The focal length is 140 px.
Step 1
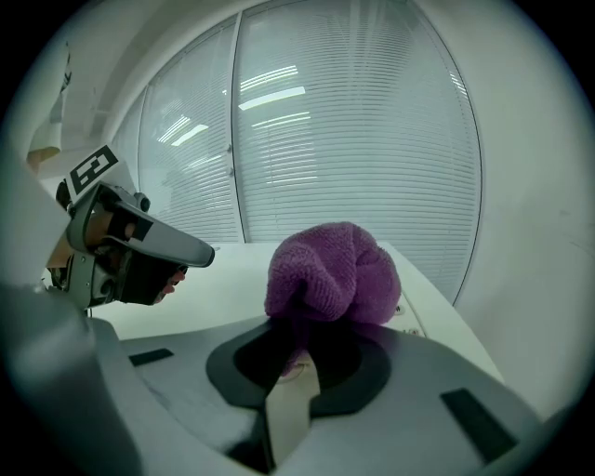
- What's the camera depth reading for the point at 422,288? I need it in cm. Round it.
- ~22 cm.
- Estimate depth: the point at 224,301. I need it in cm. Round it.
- ~25 cm.
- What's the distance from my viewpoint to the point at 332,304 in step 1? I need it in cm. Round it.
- ~8 cm.
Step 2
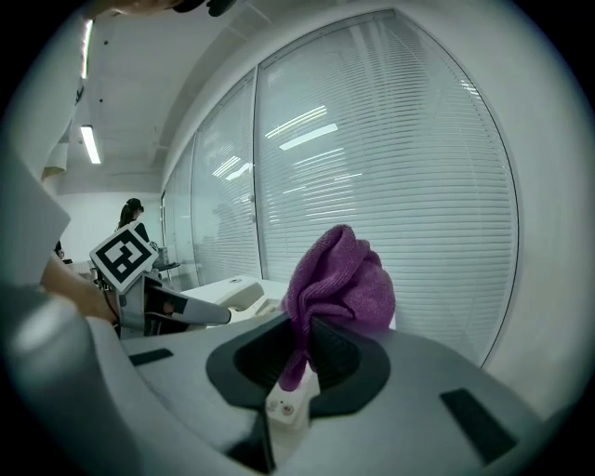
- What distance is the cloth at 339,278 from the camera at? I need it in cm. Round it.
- ~9 cm.
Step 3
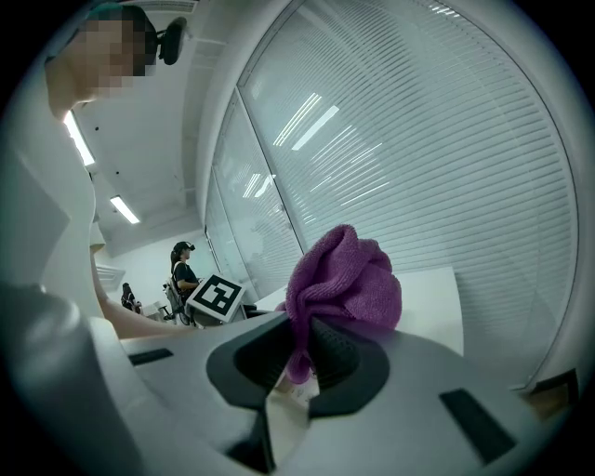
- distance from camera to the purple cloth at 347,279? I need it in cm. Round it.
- ~8 cm.
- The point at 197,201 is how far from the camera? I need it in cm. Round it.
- ~339 cm.
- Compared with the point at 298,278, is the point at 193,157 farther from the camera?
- Yes.
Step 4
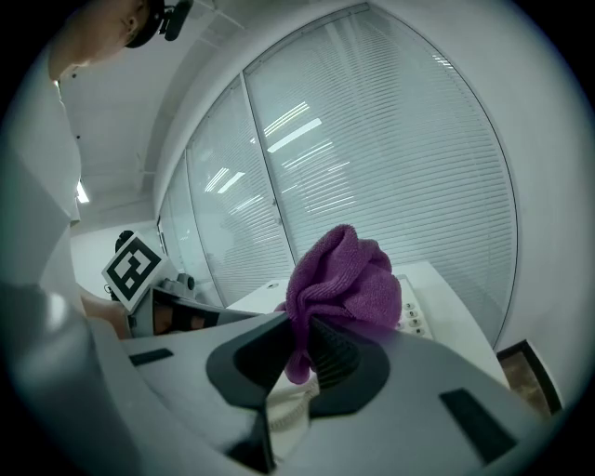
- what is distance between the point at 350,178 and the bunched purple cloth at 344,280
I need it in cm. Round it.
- ~58 cm.
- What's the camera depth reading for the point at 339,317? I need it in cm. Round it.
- ~9 cm.
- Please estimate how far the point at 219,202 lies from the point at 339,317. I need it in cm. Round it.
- ~120 cm.
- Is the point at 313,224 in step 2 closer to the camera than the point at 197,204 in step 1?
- Yes.
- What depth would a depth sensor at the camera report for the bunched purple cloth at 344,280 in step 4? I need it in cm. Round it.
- ~9 cm.
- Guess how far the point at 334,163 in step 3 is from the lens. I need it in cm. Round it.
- ~50 cm.
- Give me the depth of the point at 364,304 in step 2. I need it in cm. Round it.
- ~9 cm.
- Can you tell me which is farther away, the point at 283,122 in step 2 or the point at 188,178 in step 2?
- The point at 188,178 in step 2.
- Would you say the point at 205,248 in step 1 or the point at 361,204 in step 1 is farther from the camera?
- The point at 361,204 in step 1.
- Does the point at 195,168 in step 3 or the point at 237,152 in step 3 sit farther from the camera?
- The point at 195,168 in step 3.
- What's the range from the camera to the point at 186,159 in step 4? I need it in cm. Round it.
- ~127 cm.
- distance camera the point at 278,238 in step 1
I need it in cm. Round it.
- ~63 cm.
